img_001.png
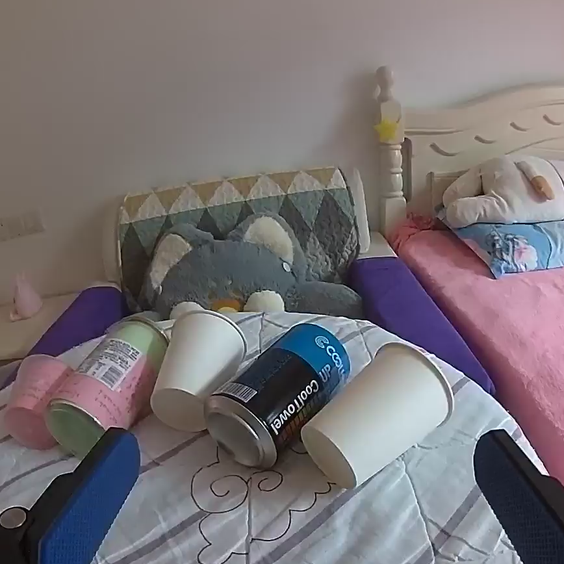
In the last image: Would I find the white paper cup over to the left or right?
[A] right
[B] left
A
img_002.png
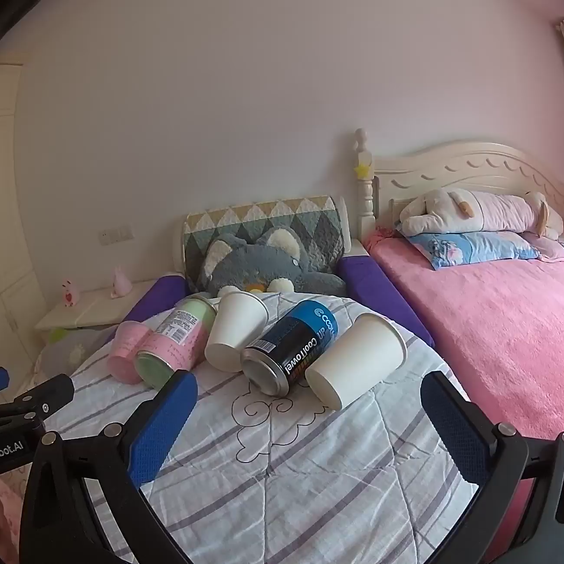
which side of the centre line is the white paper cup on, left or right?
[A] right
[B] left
A
